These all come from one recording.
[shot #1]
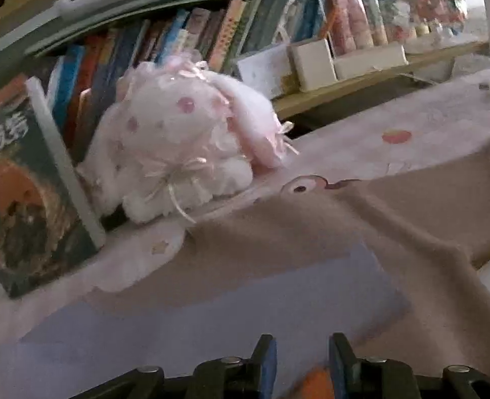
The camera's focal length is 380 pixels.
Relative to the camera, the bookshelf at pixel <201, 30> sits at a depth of 52 centimeters.
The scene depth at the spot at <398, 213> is 30 centimeters.
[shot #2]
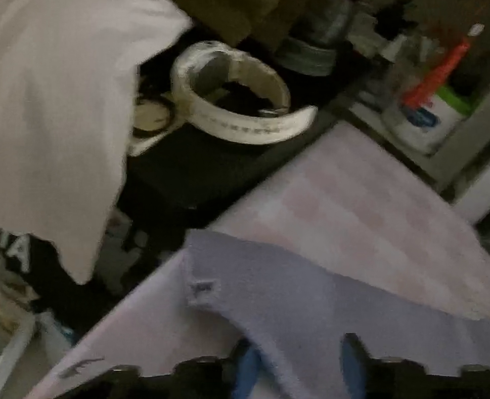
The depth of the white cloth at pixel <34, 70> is 20 centimeters.
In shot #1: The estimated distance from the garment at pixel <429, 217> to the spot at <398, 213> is 3 centimeters.
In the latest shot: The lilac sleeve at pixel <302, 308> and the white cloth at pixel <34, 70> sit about 21 centimeters from each other.
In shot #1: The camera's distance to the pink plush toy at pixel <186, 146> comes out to 39 centimeters.
